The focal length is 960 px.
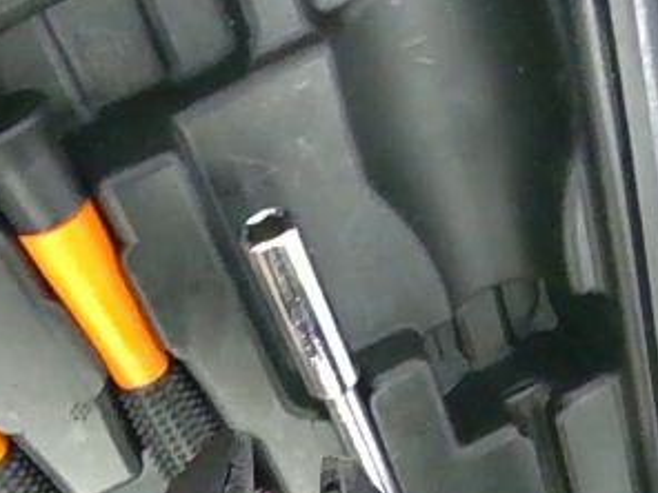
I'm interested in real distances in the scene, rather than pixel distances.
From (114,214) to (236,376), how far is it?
36 mm

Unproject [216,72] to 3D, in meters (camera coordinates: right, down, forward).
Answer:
(-0.017, -0.027, 0.152)

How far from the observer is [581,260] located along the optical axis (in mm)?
172

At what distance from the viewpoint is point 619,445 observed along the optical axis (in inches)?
7.81

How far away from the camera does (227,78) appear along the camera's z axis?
0.491ft

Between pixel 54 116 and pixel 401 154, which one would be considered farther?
pixel 401 154

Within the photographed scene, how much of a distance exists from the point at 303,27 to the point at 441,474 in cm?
8.7

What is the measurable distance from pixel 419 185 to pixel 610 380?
2.29 inches

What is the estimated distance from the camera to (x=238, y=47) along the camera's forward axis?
0.151 metres

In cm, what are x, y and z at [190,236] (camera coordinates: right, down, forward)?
(-2.1, -0.1, 14.7)

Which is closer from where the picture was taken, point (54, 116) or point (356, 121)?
point (54, 116)

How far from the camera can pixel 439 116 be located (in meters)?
0.165

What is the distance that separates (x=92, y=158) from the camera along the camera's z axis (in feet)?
0.469

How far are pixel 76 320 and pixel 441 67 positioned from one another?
7.2cm

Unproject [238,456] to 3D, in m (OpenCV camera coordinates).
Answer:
(-0.013, 0.030, 0.136)

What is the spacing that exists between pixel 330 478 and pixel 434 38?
73 millimetres

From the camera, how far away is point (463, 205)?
0.565 ft

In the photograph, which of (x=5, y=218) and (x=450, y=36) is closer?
(x=5, y=218)

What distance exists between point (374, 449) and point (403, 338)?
2.1 centimetres

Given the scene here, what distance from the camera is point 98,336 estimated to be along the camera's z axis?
0.146 meters

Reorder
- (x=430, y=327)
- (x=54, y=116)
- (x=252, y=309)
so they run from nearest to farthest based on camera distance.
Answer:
(x=54, y=116) → (x=252, y=309) → (x=430, y=327)

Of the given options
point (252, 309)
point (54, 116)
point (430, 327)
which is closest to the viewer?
point (54, 116)

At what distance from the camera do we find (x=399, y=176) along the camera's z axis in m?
0.167
